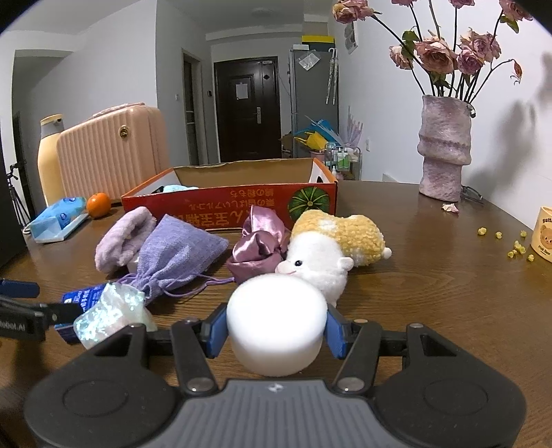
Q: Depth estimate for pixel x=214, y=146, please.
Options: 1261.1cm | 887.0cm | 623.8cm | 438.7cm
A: 438.7cm
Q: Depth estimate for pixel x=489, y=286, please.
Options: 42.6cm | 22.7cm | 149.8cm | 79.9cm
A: 22.7cm
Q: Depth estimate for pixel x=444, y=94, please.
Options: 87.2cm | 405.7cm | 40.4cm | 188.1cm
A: 40.4cm
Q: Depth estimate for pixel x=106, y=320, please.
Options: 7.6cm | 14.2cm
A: 14.2cm
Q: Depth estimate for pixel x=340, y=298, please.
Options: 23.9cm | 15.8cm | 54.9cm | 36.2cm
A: 23.9cm
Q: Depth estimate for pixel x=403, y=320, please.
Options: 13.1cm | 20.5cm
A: 20.5cm
